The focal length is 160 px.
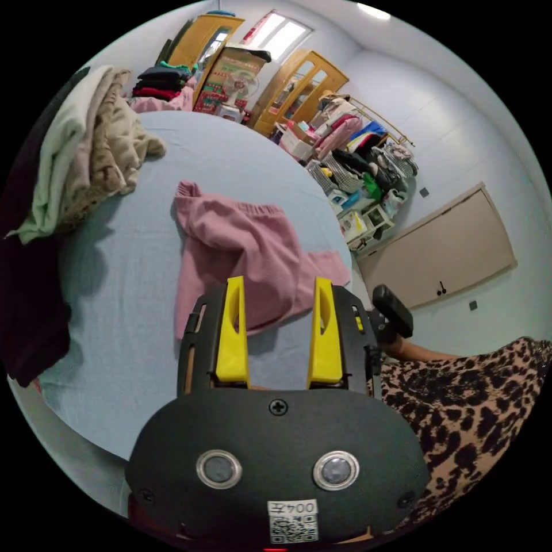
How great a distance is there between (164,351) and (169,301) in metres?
0.08

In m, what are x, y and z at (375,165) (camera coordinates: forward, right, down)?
(1.245, 1.005, -1.190)

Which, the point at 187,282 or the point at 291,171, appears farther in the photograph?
the point at 291,171

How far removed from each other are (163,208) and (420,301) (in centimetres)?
230.6

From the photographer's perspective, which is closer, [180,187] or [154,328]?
[154,328]

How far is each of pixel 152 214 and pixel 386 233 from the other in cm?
223.5

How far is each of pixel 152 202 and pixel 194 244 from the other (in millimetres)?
159

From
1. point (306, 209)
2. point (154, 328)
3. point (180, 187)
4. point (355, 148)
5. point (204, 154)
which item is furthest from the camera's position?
point (355, 148)

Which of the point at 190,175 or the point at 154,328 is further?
the point at 190,175

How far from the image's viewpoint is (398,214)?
1.56 meters

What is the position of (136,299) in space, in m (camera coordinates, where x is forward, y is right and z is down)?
(0.209, -0.236, 0.031)

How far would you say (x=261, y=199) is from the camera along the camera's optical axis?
0.44m

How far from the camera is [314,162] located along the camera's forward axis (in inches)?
52.88

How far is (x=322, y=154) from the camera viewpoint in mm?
1641

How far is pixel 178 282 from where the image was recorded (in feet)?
0.84

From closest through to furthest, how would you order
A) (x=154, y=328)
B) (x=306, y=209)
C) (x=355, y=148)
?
(x=154, y=328) < (x=306, y=209) < (x=355, y=148)

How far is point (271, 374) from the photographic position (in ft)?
0.93

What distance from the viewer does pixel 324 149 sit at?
1585 mm

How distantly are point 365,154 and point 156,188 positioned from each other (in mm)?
1962

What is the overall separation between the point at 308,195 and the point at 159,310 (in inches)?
24.77

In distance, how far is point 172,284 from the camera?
0.25 metres

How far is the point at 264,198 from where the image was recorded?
44.9 cm

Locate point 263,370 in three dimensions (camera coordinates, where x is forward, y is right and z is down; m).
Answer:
(0.279, -0.029, 0.167)
